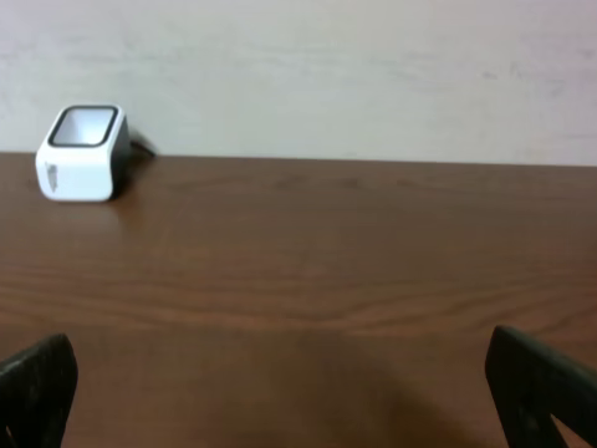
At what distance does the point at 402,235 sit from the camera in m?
0.45

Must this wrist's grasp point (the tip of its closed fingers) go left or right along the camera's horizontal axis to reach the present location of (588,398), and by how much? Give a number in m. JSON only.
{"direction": "right", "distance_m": 0.053}

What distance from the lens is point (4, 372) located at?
0.232ft

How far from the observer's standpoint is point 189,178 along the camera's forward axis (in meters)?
0.54

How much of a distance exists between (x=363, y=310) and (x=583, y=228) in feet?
1.01

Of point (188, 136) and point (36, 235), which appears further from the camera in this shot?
point (188, 136)

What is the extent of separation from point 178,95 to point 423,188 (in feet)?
1.19

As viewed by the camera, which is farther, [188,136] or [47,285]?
[188,136]

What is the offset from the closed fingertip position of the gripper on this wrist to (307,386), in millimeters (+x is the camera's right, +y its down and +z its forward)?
(12, 77, 183)

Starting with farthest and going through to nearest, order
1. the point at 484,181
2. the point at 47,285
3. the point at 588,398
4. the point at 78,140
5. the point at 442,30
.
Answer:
the point at 484,181 → the point at 442,30 → the point at 78,140 → the point at 47,285 → the point at 588,398

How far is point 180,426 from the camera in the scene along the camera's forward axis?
0.25 meters

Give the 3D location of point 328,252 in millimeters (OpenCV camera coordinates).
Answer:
(30, 28, 413)

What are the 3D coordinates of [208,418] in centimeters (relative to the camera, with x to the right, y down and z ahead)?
(-5.7, 12.4, 25.3)

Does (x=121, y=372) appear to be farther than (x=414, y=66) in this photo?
No

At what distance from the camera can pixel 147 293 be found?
347 mm

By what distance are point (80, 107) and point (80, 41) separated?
9.5 centimetres

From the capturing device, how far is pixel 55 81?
546mm

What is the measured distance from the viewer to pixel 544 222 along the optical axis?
48.7cm

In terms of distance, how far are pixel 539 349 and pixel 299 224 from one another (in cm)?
37.8

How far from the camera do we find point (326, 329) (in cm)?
32.4

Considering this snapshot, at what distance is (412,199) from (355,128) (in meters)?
0.15

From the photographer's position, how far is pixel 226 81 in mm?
556

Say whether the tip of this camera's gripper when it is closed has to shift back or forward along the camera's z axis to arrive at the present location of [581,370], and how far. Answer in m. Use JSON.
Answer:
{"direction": "back", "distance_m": 0.021}

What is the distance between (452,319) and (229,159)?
39.1cm

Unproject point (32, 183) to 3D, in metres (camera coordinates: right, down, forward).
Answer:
(-0.353, -0.054, 0.513)

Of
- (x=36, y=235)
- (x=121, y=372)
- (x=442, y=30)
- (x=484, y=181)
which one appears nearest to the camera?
(x=121, y=372)

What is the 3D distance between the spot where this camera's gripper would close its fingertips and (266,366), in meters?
0.21
